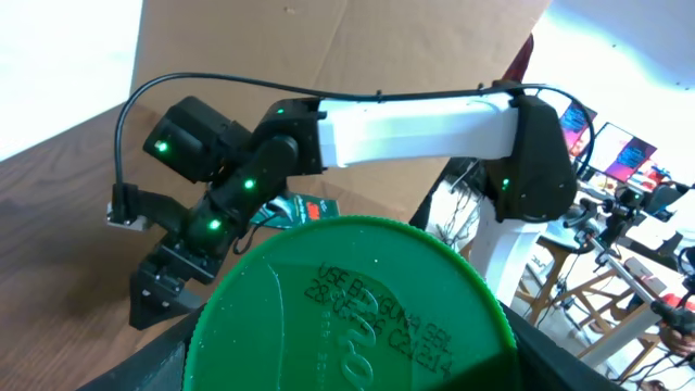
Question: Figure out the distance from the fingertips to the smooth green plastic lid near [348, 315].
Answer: 2.3 centimetres

